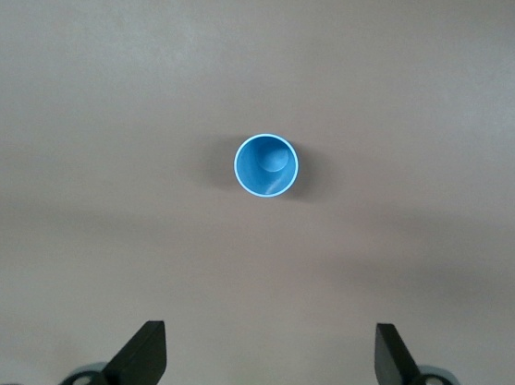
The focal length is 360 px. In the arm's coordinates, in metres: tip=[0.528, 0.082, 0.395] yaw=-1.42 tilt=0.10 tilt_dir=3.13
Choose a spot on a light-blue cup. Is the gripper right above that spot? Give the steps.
Light-blue cup: pixel (267, 162)
Spot straight below the gripper: (291, 184)
Error right in the picture: about -0.035 m
Error up in the picture: about 0.035 m
Picture right, in the arm's axes = (cos(yaw), sin(yaw)) = (cos(-1.42), sin(-1.42)) = (0.150, -0.989)
Picture up, in the arm's axes = (-sin(yaw), cos(yaw)) = (0.989, 0.150)
Move = error right * picture right + error up * picture up = -0.035 * (0.150, -0.989) + 0.035 * (0.989, 0.150) = (0.029, 0.040) m
Goal = tip + move = (0.528, 0.082) + (0.029, 0.040) = (0.557, 0.122) m
Length of the move = sqrt(0.029^2 + 0.040^2) = 0.049 m
Lined up (within 0.02 m)? 0.049 >= 0.02, so no
